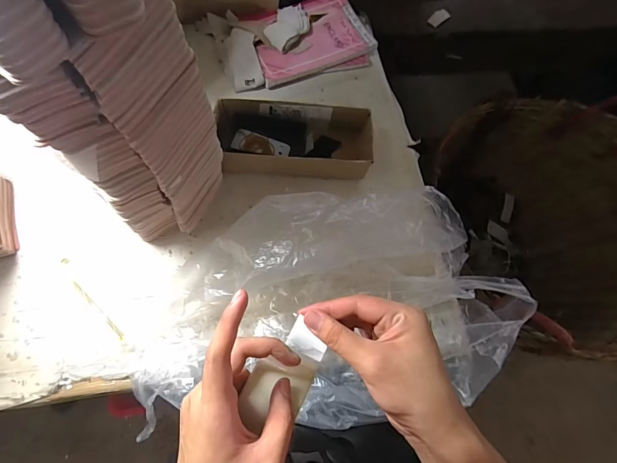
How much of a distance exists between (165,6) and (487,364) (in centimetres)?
61.0

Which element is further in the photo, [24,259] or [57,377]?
[24,259]

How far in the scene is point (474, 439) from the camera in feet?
0.88

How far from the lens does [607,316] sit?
1185 mm

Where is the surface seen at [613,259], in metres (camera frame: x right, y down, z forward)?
(0.930, 0.088, 1.224)

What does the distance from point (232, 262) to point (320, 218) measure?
0.460 feet

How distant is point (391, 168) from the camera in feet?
2.24

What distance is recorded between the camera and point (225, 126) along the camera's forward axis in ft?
2.13

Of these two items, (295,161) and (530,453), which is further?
(530,453)

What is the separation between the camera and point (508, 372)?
141.2cm

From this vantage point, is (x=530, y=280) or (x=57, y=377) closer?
(x=57, y=377)

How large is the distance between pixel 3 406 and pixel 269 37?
76.5 centimetres

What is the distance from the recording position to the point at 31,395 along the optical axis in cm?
46.2

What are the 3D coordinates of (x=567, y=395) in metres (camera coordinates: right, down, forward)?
(0.926, 0.595, 1.419)

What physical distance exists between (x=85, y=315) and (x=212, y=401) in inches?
14.77

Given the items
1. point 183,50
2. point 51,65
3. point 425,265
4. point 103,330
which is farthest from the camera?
point 425,265

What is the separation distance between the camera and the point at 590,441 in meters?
1.39

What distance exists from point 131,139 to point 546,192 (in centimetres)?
146.9

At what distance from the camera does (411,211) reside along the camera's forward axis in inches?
19.06

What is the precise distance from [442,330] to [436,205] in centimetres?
21.5

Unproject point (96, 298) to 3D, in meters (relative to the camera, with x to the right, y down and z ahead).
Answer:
(-0.328, 0.103, 0.520)

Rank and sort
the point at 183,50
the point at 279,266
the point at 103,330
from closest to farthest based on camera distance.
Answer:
the point at 183,50
the point at 279,266
the point at 103,330

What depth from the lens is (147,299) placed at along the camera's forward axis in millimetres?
536
